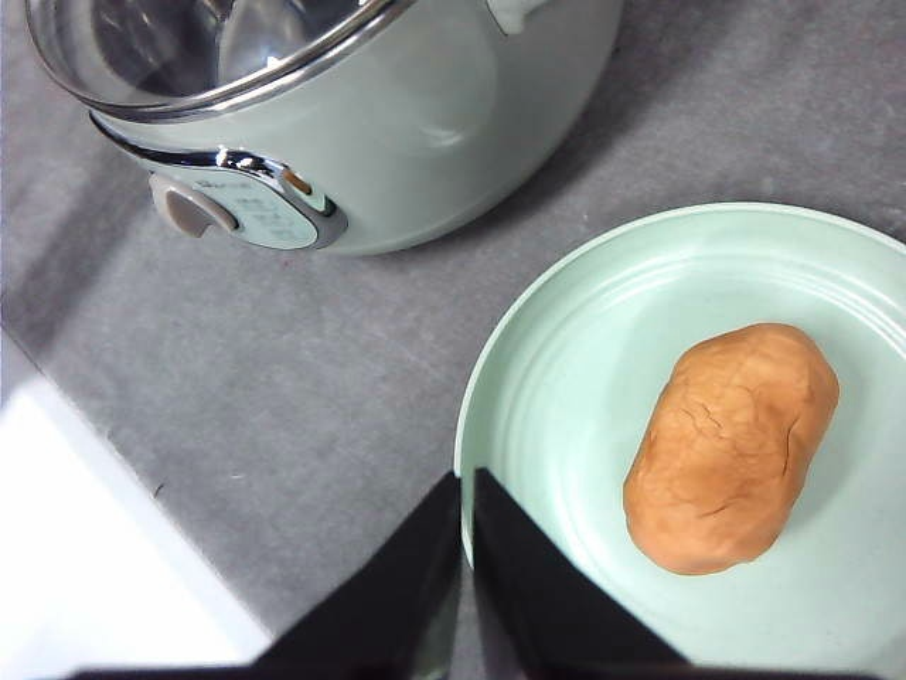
[request] Hit the potato sideways toward the nearest side edge of the frame. Which way is that, right or left?
A. left
B. right
[reply] B
[request] Should the camera pan right to bring the potato to the centre of the shot?
A. no
B. yes
[reply] B
